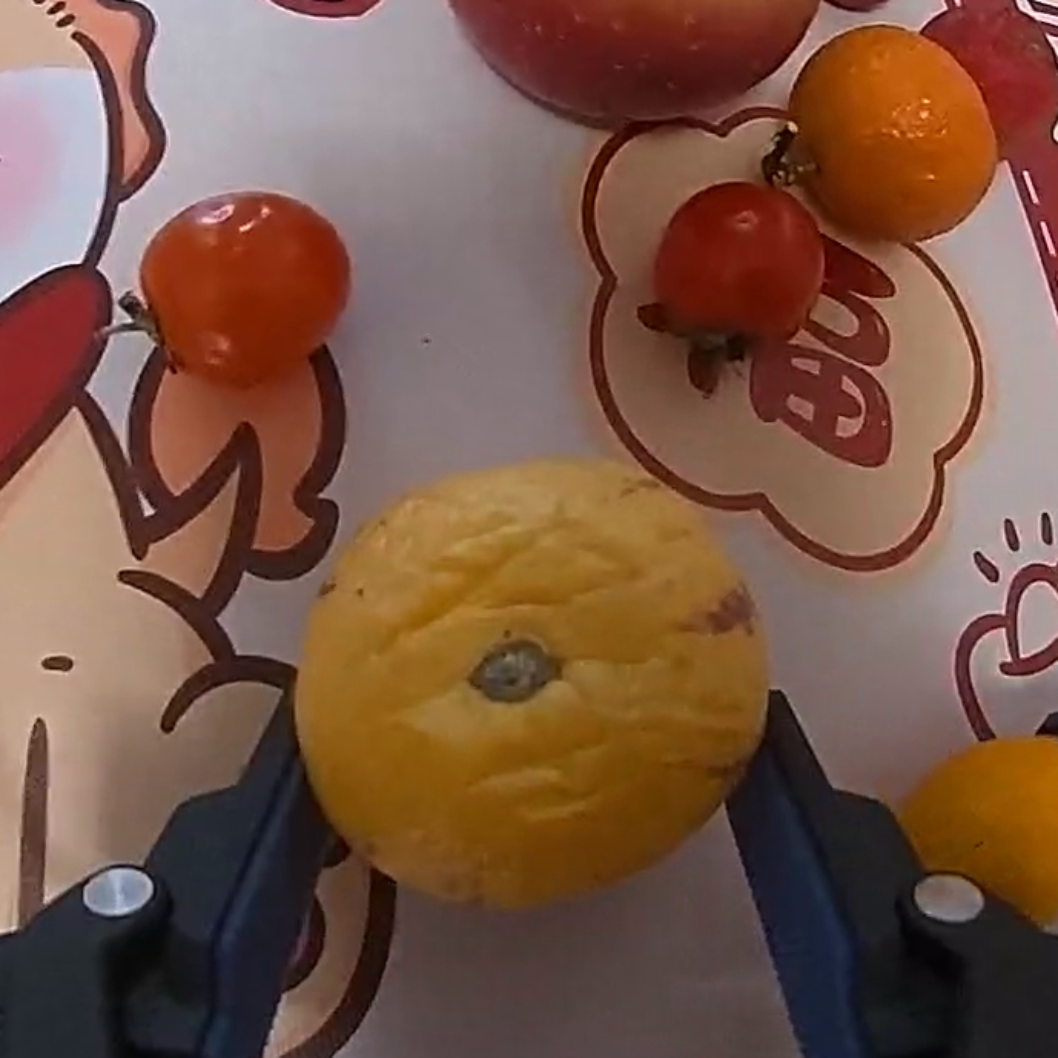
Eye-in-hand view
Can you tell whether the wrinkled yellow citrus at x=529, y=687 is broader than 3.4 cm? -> yep
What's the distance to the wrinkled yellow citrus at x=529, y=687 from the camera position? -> 3.3 in
